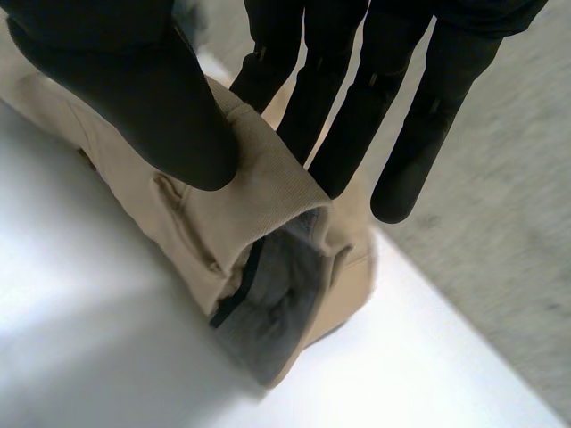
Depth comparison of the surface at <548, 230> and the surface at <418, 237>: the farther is the surface at <418, 237>.
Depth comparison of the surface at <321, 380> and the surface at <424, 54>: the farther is the surface at <424, 54>.
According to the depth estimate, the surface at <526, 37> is 48.4 cm from the camera.
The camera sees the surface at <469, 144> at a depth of 53.1 cm.
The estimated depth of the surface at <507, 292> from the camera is 52.5 cm.
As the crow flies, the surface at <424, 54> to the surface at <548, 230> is 31.9 cm.
